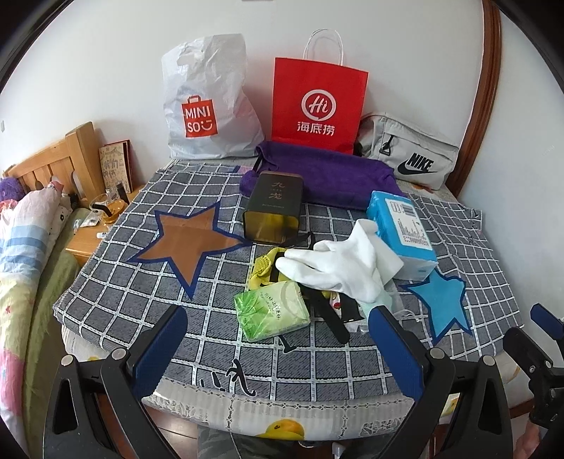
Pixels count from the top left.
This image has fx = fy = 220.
estimated depth of the spot at column 316, row 400: 0.183 m
estimated depth of the spot at column 349, row 93: 0.413 m
estimated depth of the spot at column 395, row 327: 0.082 m
estimated depth of the spot at column 399, row 124: 0.456 m
estimated depth of the spot at column 165, row 242: 0.316 m
